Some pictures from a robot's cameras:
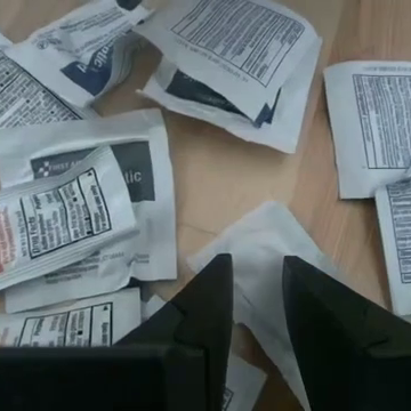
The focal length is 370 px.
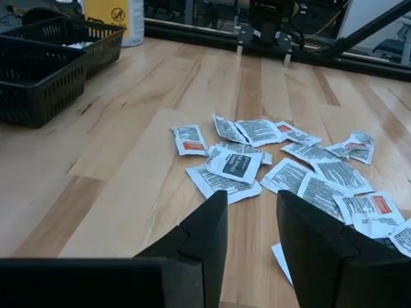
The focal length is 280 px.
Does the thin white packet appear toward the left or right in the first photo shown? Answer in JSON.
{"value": "left"}
